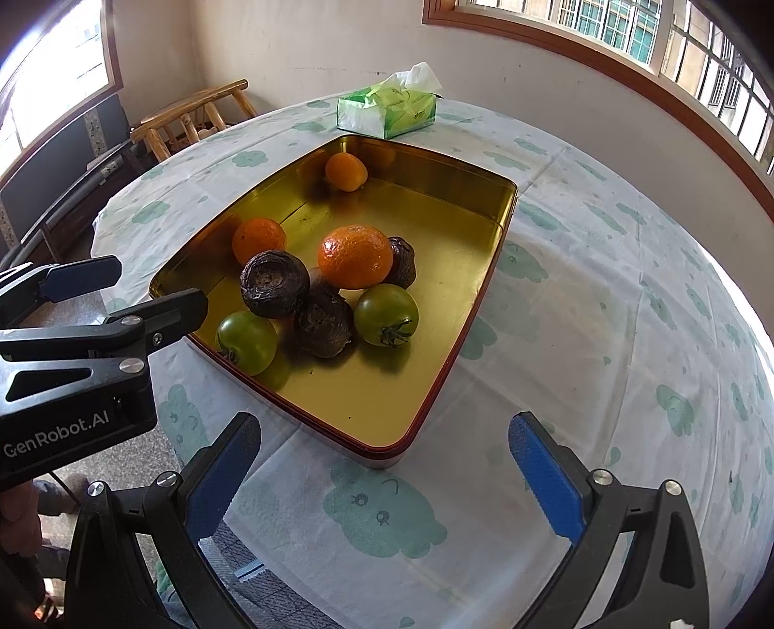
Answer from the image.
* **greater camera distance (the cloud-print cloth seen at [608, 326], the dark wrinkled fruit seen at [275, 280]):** The cloud-print cloth.
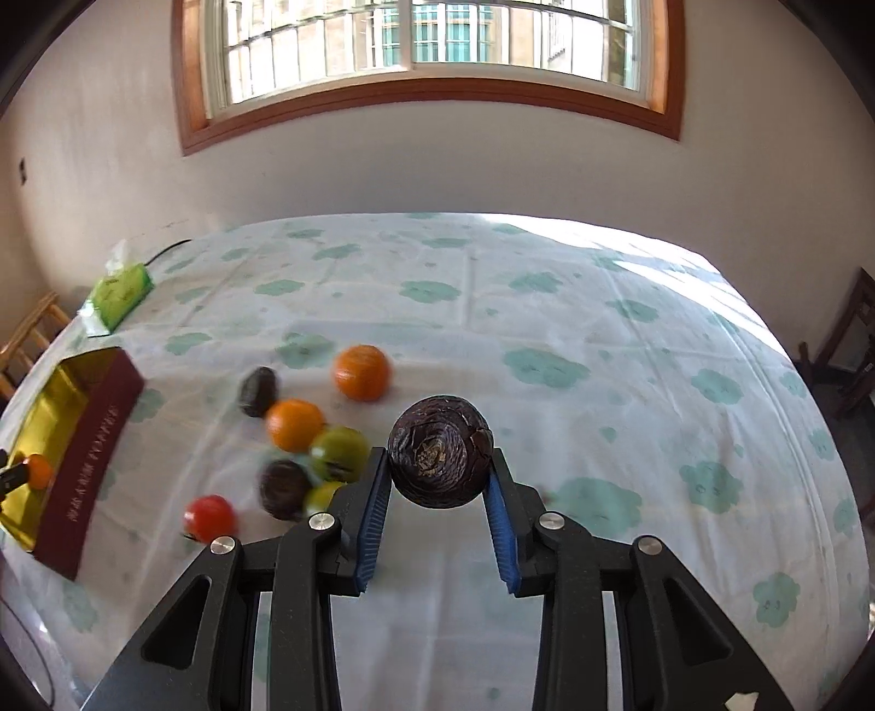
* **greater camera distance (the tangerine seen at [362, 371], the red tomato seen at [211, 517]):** The tangerine.
